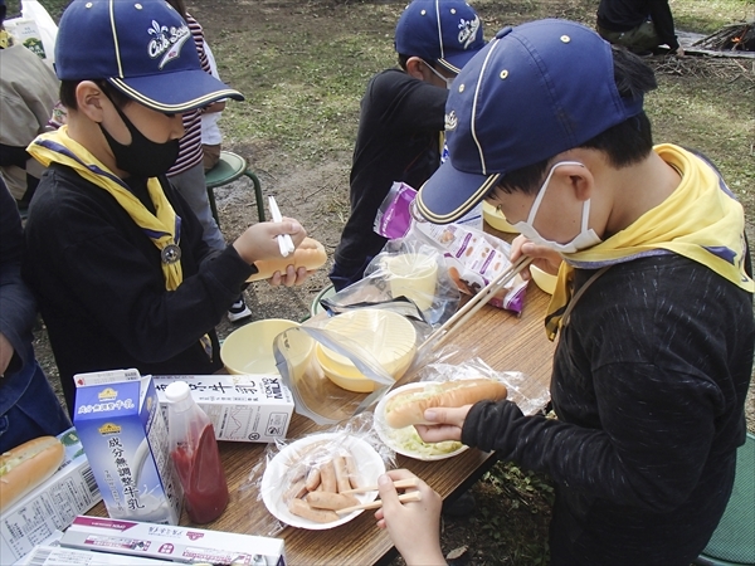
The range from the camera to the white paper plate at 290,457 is 120.2 centimetres.
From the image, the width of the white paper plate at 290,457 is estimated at 17.4 centimetres.
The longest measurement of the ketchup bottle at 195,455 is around 18.4 centimetres.
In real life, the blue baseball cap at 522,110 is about 27.6 centimetres long.
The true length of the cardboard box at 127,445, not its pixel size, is 19.3 centimetres.
